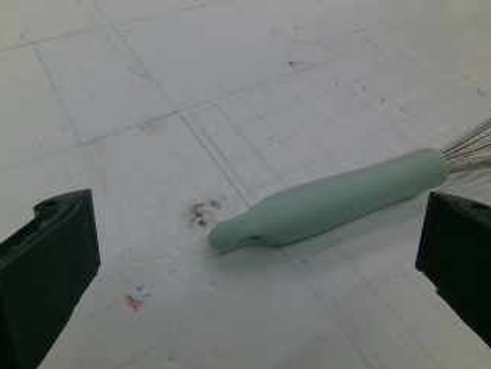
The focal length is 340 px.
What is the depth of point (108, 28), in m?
0.284
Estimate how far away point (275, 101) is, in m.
0.236
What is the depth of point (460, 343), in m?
0.144
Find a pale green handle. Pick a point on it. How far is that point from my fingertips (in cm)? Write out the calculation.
Where the fingertips would meet: at (252, 207), depth: about 11.4 cm
Pale green handle: at (311, 207), depth: about 15.9 cm
Forward = object depth - fingertip depth = 15.9 - 11.4 = 4.5 cm
Right of the fingertips: about 3.2 cm
Down from the fingertips: about 0.3 cm
Distance = sqrt(forward^2 + right^2 + down^2) = sqrt(4.5^2 + 3.2^2 + 0.3^2) = 5.5 cm
